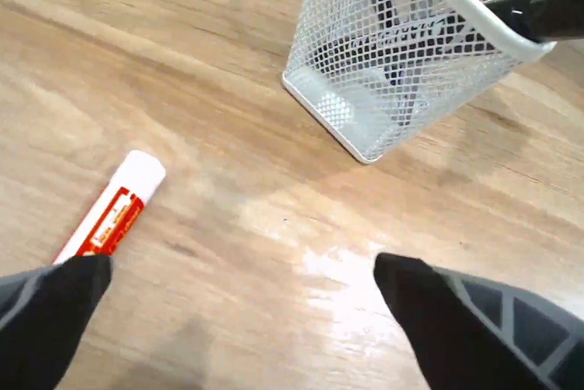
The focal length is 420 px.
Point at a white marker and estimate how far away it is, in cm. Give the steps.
Location: (116, 215)
Edge pixels: (94, 203), (130, 227)
Size in pixels = √((130 - 94)² + (227 - 203)²) = 43 px
Physical size ≈ 1.7 cm
Depth = focal length × physical size / size in pixels = 420 × 1.7 / 43 = 16.6 cm
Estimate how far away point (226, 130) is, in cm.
21.0
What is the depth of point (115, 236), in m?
0.156
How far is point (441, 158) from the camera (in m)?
0.239
